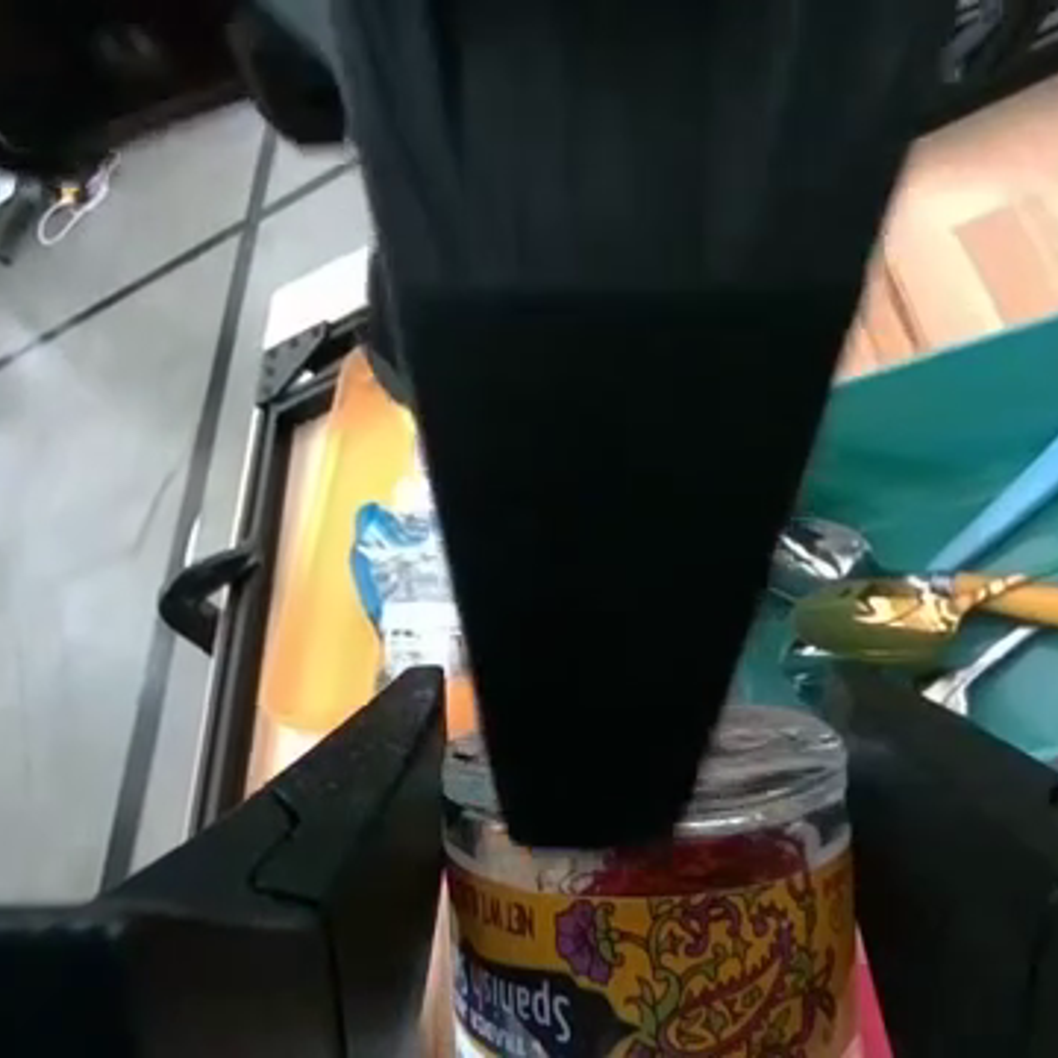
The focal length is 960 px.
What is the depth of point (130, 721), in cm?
204.6
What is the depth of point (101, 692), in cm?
214.4
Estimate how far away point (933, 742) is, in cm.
8.4
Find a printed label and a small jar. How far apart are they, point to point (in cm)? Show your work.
Printed label: pixel (595, 974), depth ≈ 7.7 cm
Small jar: pixel (665, 950), depth ≈ 7.6 cm
Difference in the image plane ≈ 0.6 cm
Depth difference = 7.7 − 7.6 = 0.1 cm
Distance = √(difference in the image plane² + depth difference²) = √(0.6² + 0.1²) = 0.6 cm
